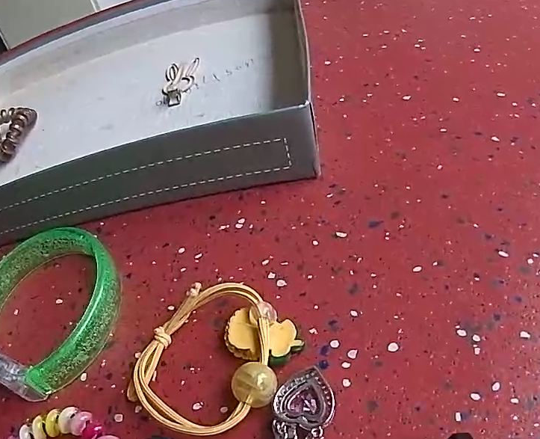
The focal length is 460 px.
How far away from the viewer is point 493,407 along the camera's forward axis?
0.12 metres

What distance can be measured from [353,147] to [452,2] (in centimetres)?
20.7

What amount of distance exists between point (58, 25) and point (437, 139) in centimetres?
105.6

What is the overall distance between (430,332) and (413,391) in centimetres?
2.1

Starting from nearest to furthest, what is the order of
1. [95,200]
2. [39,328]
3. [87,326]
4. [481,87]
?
[87,326] < [39,328] < [95,200] < [481,87]

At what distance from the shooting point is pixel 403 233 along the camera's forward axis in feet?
0.54

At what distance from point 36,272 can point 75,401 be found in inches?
2.94

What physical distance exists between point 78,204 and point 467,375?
0.17m

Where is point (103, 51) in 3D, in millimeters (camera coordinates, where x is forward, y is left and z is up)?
(350, 138, 146)

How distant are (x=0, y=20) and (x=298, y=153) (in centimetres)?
111.0

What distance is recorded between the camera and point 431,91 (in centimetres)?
22.6

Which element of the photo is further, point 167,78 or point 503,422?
point 167,78

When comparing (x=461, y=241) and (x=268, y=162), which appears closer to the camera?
(x=461, y=241)

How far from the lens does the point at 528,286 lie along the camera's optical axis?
0.14 m

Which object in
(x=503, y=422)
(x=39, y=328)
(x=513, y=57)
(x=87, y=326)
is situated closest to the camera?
(x=503, y=422)

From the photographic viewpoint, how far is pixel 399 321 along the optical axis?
141 mm

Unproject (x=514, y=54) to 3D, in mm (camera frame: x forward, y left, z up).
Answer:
(248, -147, 112)

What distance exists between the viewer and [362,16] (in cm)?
30.7

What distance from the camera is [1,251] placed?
213 mm

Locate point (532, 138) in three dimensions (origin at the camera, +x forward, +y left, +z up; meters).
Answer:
(0.191, -0.121, 0.044)

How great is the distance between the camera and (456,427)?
4.46 inches

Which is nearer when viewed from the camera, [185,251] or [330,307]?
[330,307]

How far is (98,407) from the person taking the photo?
5.57 inches
